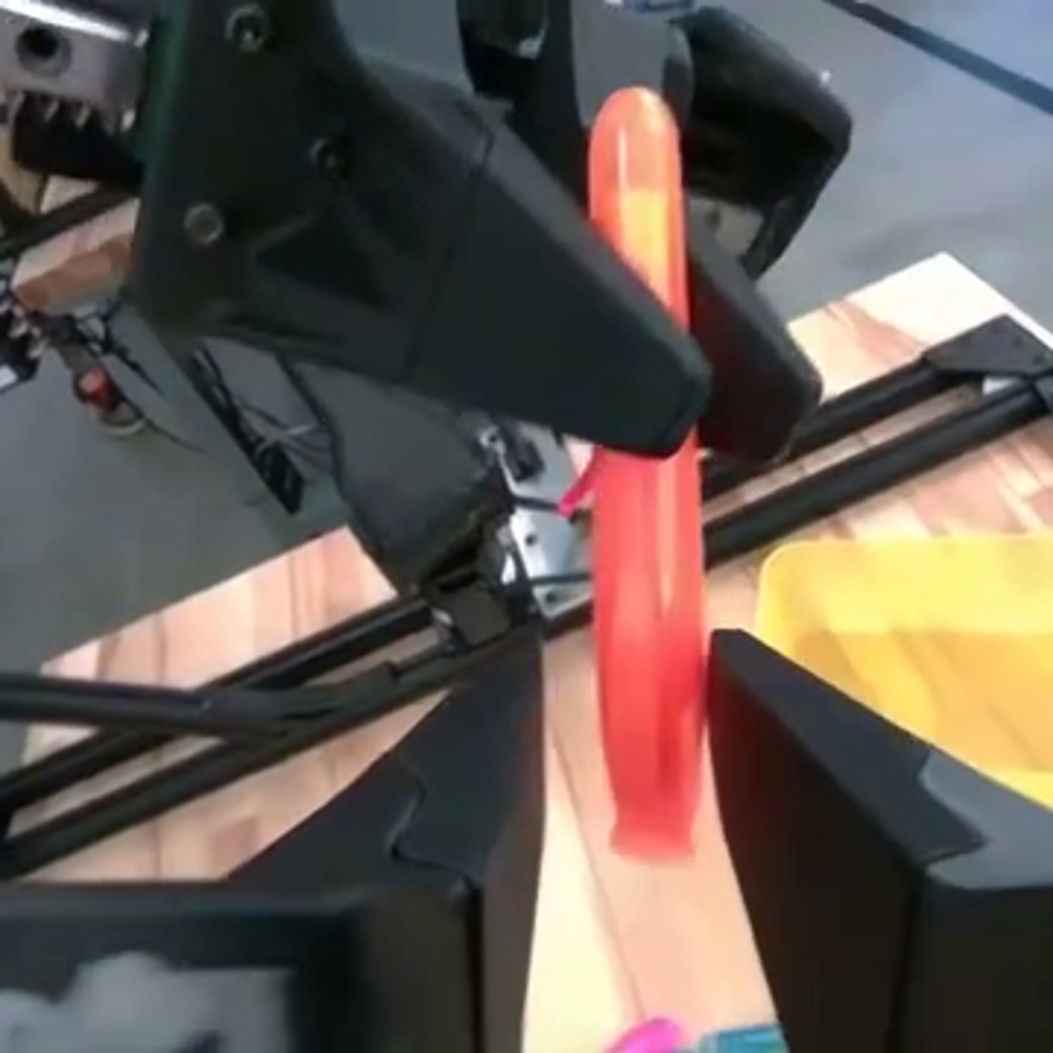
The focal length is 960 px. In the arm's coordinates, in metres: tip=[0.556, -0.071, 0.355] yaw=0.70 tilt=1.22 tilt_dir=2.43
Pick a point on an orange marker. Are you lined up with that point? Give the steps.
Orange marker: pixel (650, 551)
Where the gripper would land if it went straight down: (640, 679)
Gap right in the picture ≈ 0.006 m
Gap up in the picture ≈ 0.005 m
Picture right, in the arm's axes = (cos(yaw), sin(yaw)) = (cos(0.70), sin(0.70)) = (0.765, 0.644)
Picture up, in the arm's axes = (-sin(yaw), cos(yaw)) = (-0.644, 0.765)
Move = gap right × picture right + gap up × picture up = 0.006 × (0.765, 0.644) + 0.005 × (-0.644, 0.765) = (0.001, 0.008) m
Target = tip + move = (0.556, -0.071) + (0.001, 0.008) = (0.557, -0.063) m
Distance to move = √(0.001² + 0.008²) = 0.008 m
Lined up (within 0.02 m)? 0.008 < 0.02, so yes
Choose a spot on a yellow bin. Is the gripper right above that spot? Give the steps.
Yellow bin: pixel (1013, 642)
Where the gripper would land if it went straight down: (640, 679)
Gap right in the picture ≈ 0.100 m
Gap up in the picture ≈ 0.246 m
Picture right, in the arm's axes = (cos(yaw), sin(yaw)) = (cos(0.70), sin(0.70)) = (0.765, 0.644)
Picture up, in the arm's axes = (-sin(yaw), cos(yaw)) = (-0.644, 0.765)
Move = gap right × picture right + gap up × picture up = 0.100 × (0.765, 0.644) + 0.246 × (-0.644, 0.765) = (-0.082, 0.253) m
Target = tip + move = (0.556, -0.071) + (-0.082, 0.253) = (0.474, 0.182) m
Distance to move = √((-0.082)² + 0.253²) = 0.266 m
Lined up (within 0.02 m)? 0.266 ≥ 0.02, so no
